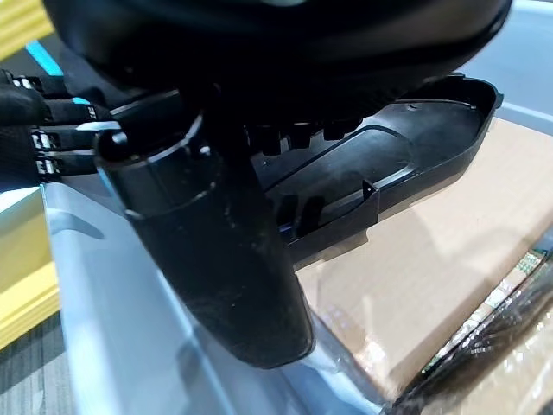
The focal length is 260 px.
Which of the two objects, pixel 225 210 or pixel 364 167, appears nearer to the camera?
pixel 225 210

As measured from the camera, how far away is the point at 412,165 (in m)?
0.212

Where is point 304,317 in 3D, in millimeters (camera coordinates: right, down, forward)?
(10, 35, 87)

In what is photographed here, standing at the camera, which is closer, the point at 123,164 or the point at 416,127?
the point at 123,164

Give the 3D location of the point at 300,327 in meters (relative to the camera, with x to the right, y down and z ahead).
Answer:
(0.008, 0.037, 0.086)

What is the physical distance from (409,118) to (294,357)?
23.3 centimetres

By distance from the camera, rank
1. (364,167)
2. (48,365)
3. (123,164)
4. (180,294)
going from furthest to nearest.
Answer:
1. (48,365)
2. (364,167)
3. (180,294)
4. (123,164)

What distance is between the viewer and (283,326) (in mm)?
82

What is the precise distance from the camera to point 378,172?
0.705 ft

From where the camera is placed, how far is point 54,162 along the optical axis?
21.7 centimetres

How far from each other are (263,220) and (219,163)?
0.067 feet

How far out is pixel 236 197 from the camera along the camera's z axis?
2.47 inches

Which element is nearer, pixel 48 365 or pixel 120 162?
pixel 120 162

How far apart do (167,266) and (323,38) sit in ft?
0.199

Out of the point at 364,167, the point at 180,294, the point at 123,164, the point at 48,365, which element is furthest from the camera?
the point at 48,365

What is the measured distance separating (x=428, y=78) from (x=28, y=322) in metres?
0.727

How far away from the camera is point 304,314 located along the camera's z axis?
8.8cm

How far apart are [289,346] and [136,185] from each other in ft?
0.226

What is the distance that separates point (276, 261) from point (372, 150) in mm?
185

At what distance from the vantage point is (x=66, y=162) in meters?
0.221

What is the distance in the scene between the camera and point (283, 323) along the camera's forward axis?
82 millimetres

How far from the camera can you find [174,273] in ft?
0.223

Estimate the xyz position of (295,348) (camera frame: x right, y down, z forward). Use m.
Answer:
(0.007, 0.046, 0.089)
